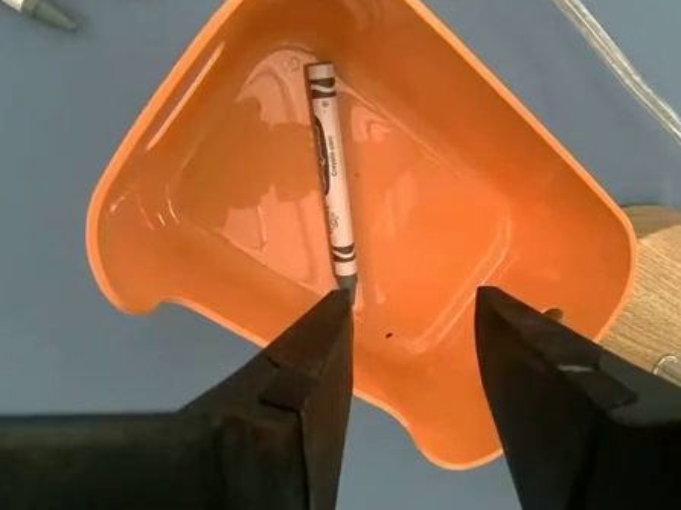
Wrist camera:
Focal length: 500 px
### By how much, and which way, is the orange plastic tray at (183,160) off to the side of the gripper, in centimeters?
7.2 centimetres to the left.

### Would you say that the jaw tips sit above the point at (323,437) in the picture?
Yes.

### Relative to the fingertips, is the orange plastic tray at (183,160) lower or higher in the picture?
Higher.

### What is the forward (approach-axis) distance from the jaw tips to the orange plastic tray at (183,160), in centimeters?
About 6.8 centimetres.

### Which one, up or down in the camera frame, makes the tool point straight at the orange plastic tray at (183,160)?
Up.

